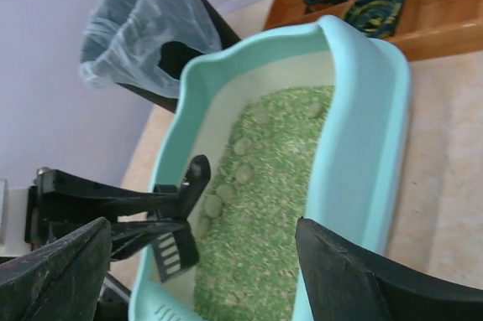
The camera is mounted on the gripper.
<question>Left or right: which way does the green granular litter near (249, 270) travel to reach the litter box near (359, 155) in this shot?</question>
<answer>right</answer>
<question>Compared to the green granular litter near (249, 270), is the litter box near (359, 155) down or up on screen?</question>
<answer>up</answer>
<question>With respect to the litter box near (359, 155), where is the green granular litter near (249, 270) in depth from the camera: farther or closer?</question>
<answer>farther</answer>
